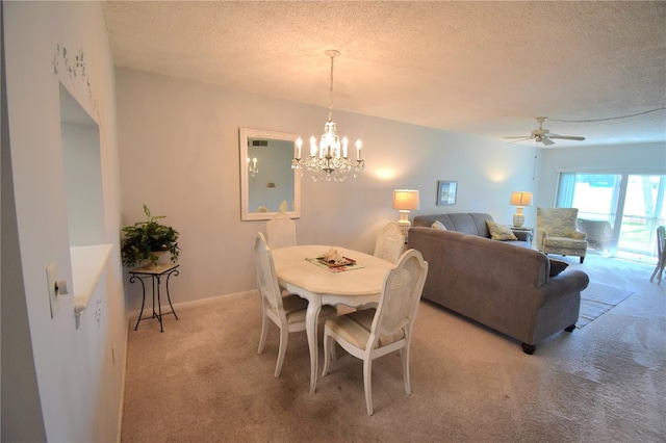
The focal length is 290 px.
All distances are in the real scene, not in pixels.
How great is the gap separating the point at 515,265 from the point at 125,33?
3.49 m

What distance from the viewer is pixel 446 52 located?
216 centimetres

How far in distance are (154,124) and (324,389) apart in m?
2.77

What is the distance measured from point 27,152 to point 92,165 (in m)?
1.11

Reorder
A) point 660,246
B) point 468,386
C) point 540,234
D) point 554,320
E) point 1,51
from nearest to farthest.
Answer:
point 1,51 → point 468,386 → point 554,320 → point 660,246 → point 540,234

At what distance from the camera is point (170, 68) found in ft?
8.59

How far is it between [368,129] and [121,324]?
365 cm

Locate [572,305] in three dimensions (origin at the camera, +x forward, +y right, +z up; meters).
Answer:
(2.73, 2.24, -0.78)

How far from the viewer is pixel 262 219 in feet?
11.5

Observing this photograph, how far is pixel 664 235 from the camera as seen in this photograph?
4.18 metres

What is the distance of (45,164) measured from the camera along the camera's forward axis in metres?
0.70

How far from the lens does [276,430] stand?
166 centimetres

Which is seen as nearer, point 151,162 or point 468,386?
point 468,386

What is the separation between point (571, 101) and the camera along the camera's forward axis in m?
3.21

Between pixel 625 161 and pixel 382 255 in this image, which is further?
pixel 625 161

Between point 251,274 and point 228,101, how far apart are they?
196 cm

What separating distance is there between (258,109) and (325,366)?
273 centimetres

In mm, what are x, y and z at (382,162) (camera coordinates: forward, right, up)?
(4469, 757, 900)

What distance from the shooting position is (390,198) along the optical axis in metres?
4.66

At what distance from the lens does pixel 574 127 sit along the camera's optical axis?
4.51 metres

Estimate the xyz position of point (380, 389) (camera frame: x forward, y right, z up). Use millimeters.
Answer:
(2004, 325, -1154)

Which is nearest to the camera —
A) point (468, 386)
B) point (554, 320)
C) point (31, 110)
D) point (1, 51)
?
point (1, 51)

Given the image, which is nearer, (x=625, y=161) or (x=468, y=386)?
(x=468, y=386)
